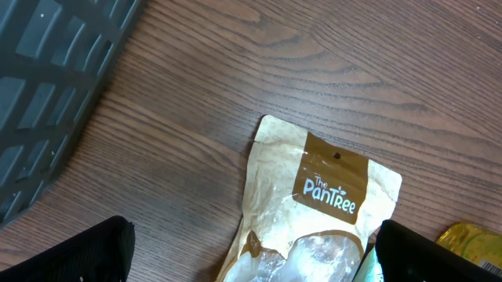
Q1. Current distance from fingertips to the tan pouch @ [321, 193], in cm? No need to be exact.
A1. 14 cm

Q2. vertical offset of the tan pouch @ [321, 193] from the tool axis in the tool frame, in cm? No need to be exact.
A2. 6 cm down

